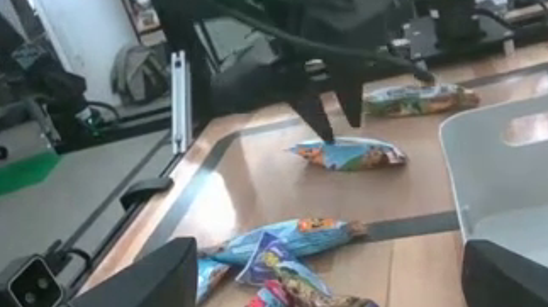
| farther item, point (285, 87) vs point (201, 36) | point (201, 36) |
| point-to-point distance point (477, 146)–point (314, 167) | 21.3 centimeters |
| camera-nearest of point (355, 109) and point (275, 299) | point (275, 299) |
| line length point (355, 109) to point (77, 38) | 348.9 centimeters |
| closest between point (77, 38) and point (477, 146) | point (477, 146) |
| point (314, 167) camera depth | 55.6 centimeters |
